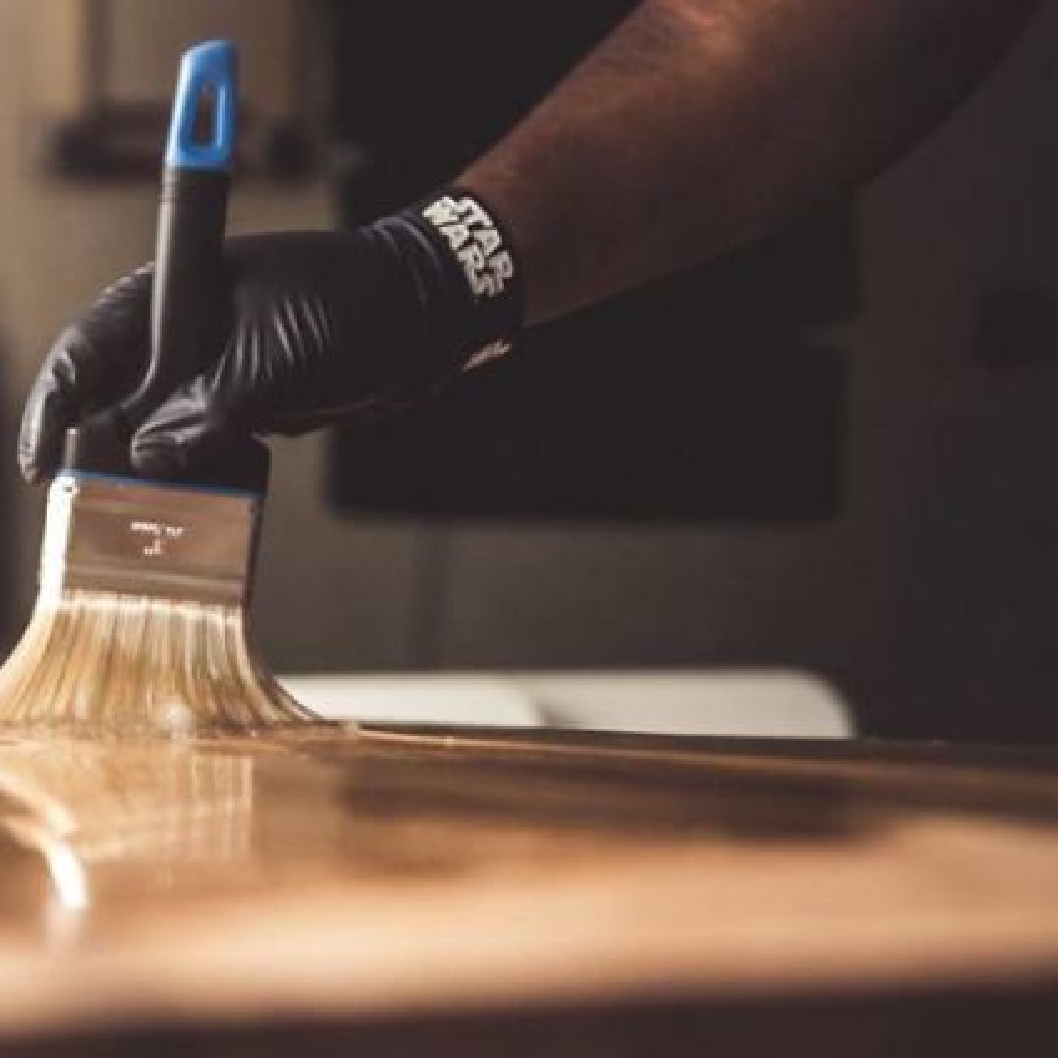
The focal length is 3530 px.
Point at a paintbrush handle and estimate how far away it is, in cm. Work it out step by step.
Location: (185, 278)
Edge pixels: (170, 477), (215, 43)
Span in the image = sqrt((215 - 170)^2 + (477 - 43)^2) = 436 px
Real span ≈ 15.6 cm
Distance = focal length * real span / span in the image = 3530 * 15.6 / 436 = 126.3 cm
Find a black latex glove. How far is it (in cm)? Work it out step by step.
Location: (285, 340)
Edge pixels: (21, 425), (510, 275)
Span in the image = sqrt((510 - 21)^2 + (425 - 275)^2) = 511 px
Real span ≈ 19.4 cm
Distance = focal length * real span / span in the image = 3530 * 19.4 / 511 = 134.0 cm
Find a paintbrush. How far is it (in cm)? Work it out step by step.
Location: (153, 532)
Edge pixels: (118, 732), (223, 43)
Span in the image = sqrt((223 - 118)^2 + (732 - 43)^2) = 697 px
Real span ≈ 24.5 cm
Distance = focal length * real span / span in the image = 3530 * 24.5 / 697 = 124.1 cm
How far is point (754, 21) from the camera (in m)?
1.466
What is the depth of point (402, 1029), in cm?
75.5
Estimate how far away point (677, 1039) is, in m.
0.768
